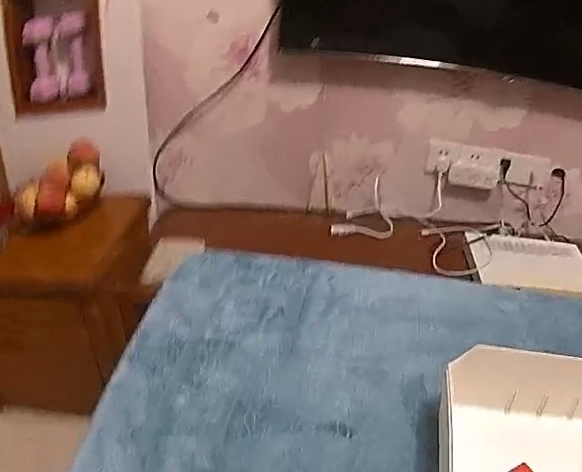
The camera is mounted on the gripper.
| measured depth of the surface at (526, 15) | 108cm |
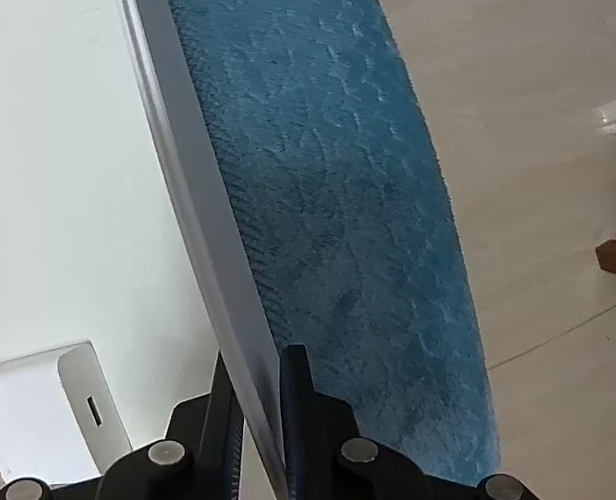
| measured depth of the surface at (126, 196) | 17cm |
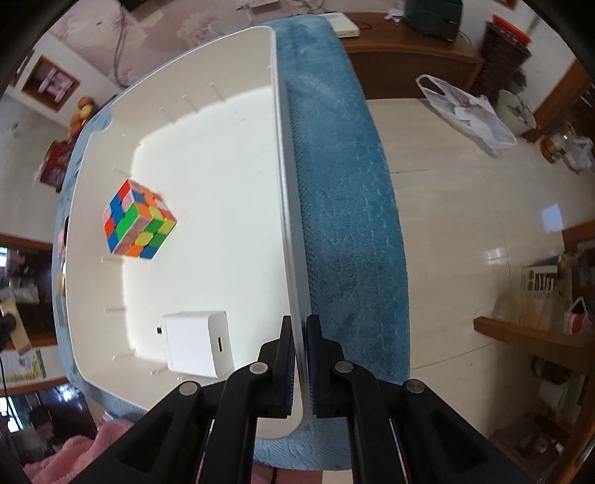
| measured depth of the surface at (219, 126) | 21cm |
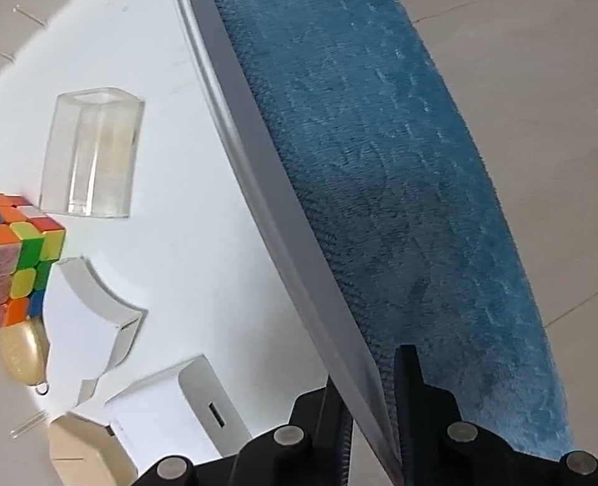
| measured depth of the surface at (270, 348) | 17cm |
